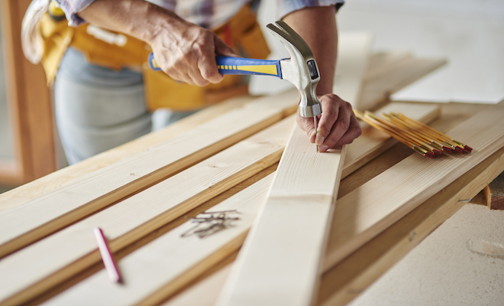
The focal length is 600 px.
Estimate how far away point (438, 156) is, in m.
1.049
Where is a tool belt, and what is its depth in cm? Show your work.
Pixel: (140, 51)
Opposite edges: (43, 49), (263, 58)
Span in pixels = √((263 - 43)² + (58 - 49)²) = 220 px
Physical span ≈ 51.6 cm
Distance from the camera = focal length × physical span / span in pixels = 600 × 51.6 / 220 = 140.7 cm
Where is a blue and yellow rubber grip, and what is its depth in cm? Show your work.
Pixel: (237, 65)
Opposite edges: (149, 62), (280, 68)
Span in pixels = √((280 - 149)² + (68 - 62)²) = 131 px
Physical span ≈ 22.8 cm
Distance from the camera = focal length × physical span / span in pixels = 600 × 22.8 / 131 = 104.4 cm
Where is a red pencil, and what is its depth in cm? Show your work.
Pixel: (107, 256)
Opposite edges: (96, 227), (116, 281)
Span in pixels = √((116 - 96)² + (281 - 227)²) = 58 px
Physical span ≈ 7.7 cm
Distance from the camera = focal length × physical span / span in pixels = 600 × 7.7 / 58 = 79.7 cm
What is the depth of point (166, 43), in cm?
111.4
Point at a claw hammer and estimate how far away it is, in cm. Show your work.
Pixel: (280, 68)
Opposite edges: (150, 54), (318, 79)
Span in pixels = √((318 - 150)² + (79 - 54)²) = 170 px
Physical span ≈ 27.5 cm
Distance from the camera = focal length × physical span / span in pixels = 600 × 27.5 / 170 = 97.1 cm
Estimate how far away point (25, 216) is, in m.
0.902
